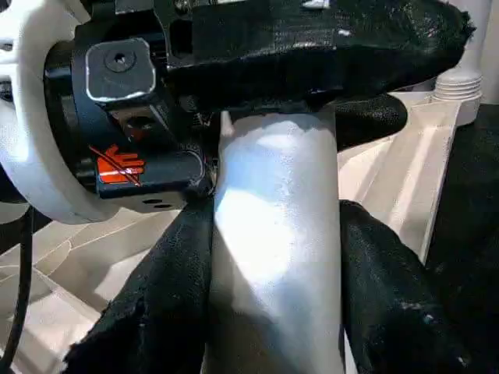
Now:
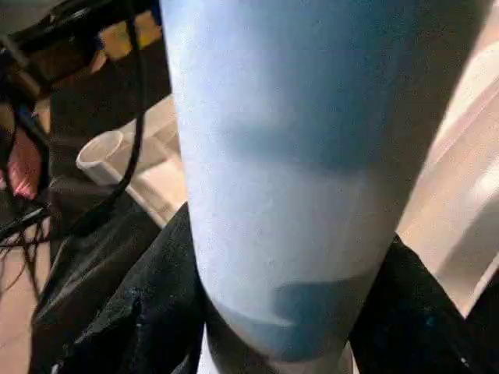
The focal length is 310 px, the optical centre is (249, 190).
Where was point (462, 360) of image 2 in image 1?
on the gripper
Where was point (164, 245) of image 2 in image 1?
on the gripper
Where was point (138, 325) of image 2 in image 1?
on the gripper
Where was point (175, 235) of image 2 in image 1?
on the gripper
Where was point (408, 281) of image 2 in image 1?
on the gripper
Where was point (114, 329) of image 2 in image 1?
on the gripper
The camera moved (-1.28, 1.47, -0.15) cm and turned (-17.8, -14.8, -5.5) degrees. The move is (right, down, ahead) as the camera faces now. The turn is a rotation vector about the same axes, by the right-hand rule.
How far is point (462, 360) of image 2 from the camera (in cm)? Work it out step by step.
In image 1: it moves with the camera, so can't triangulate
Depth by eye ≈ 5.3 cm
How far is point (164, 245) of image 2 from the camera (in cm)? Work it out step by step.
In image 1: it moves with the camera, so can't triangulate
Depth by eye ≈ 7.3 cm
